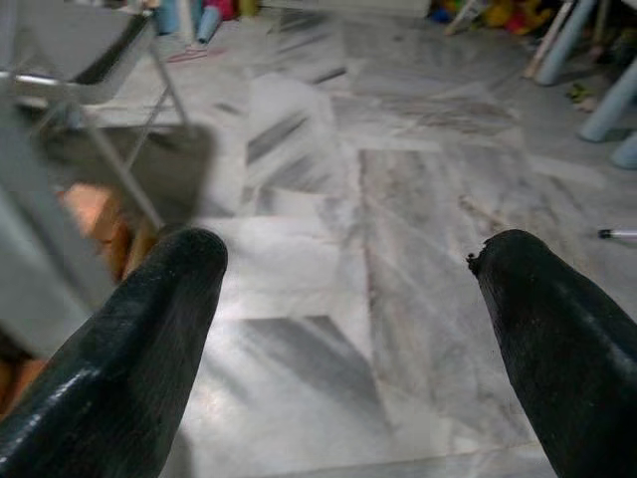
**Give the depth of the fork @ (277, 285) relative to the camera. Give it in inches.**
Not in the image

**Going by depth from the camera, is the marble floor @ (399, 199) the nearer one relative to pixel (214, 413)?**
No

